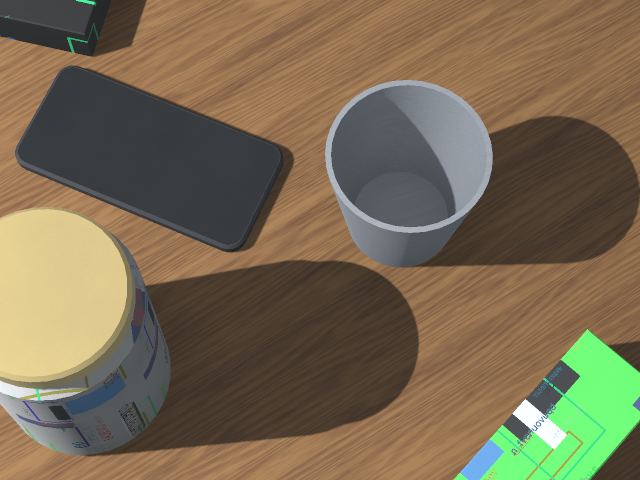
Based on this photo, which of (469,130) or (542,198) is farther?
(542,198)

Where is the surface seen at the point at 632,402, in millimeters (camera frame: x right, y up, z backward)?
(159, -83, -706)

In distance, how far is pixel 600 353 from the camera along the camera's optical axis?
71.5 centimetres

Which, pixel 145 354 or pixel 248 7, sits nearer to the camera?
pixel 145 354

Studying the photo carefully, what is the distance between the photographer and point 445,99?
718 millimetres

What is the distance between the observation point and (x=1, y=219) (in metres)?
0.63

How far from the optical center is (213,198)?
0.78 metres

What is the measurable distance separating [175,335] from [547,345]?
20.3 centimetres

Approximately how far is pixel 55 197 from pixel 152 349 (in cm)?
15.5

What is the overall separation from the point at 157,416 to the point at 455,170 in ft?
0.68

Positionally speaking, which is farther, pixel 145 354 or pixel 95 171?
pixel 95 171

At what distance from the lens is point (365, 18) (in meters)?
0.83

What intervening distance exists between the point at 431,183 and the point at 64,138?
210 mm

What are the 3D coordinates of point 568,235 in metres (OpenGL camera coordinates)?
(0.139, 0.003, -0.779)

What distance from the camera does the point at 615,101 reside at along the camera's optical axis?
808mm

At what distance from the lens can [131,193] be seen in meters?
0.78

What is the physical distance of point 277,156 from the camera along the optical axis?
0.79 meters
